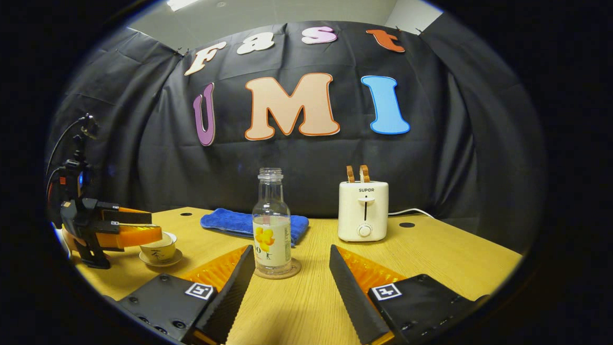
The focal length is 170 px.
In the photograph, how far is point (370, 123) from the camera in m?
0.564

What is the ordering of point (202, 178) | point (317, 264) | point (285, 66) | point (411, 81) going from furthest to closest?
point (202, 178), point (285, 66), point (411, 81), point (317, 264)

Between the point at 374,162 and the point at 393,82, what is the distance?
0.405 m

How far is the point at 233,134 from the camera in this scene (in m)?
0.669

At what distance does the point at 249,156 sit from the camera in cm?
65.6

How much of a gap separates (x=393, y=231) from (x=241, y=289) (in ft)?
1.487

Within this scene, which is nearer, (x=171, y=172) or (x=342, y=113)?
(x=342, y=113)

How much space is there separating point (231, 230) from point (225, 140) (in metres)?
0.472

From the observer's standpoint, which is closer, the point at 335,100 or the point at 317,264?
the point at 317,264

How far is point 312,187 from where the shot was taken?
612mm

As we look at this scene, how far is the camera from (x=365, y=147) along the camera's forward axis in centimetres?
57.0

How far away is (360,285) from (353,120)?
1.957ft

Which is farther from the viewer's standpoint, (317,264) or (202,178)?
(202,178)

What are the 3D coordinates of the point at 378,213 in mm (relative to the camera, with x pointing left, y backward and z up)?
(-164, -347, -104)

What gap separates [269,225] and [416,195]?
56.6 cm

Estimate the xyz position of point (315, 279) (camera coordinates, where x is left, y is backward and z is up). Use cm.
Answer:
(-1.7, -21.7, -19.4)

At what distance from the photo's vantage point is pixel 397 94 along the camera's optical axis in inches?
20.95

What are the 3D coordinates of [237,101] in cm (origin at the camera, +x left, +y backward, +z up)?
(31.5, -66.2, 37.5)

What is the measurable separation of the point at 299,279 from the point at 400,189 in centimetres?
50.1

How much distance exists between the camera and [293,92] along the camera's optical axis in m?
0.610

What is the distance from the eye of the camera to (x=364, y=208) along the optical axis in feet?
1.169

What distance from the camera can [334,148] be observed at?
0.592 m

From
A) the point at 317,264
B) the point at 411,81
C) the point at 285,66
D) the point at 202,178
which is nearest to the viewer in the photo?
the point at 317,264
